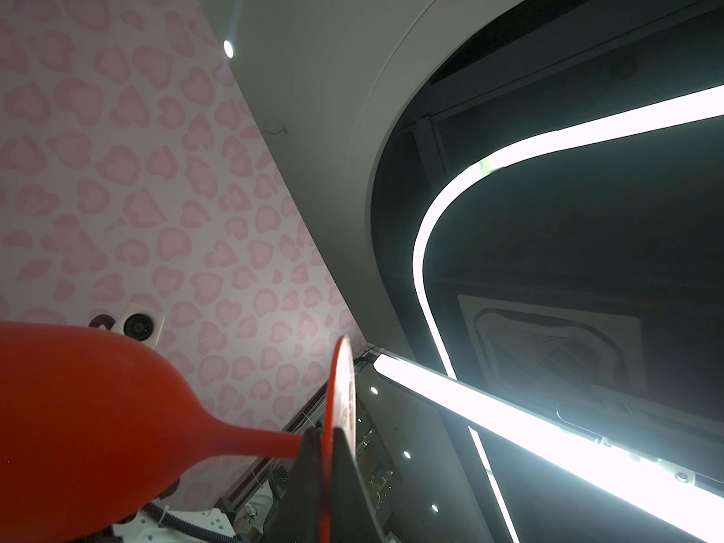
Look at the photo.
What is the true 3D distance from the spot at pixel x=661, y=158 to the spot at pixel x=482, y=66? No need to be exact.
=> 0.92 m
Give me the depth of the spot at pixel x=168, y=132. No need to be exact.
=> 0.59 m
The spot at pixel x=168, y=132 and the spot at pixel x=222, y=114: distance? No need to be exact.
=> 0.13 m
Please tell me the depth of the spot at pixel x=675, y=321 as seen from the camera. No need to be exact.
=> 1.63 m
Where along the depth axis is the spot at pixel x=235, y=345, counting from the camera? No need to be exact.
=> 0.72 m
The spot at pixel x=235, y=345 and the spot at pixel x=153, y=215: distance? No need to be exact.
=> 0.34 m
